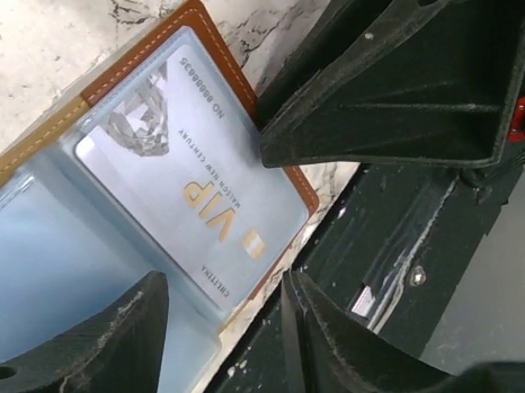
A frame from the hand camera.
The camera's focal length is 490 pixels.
How far away from the viewer does the silvery credit card sit?
A. 33.7cm
B. 16.4cm
C. 8.0cm
B. 16.4cm

Which way, and how far, should the hand shift sideways to be centered on the silvery credit card?
A. 2.0cm to the right
B. 2.0cm to the left
B. 2.0cm to the left

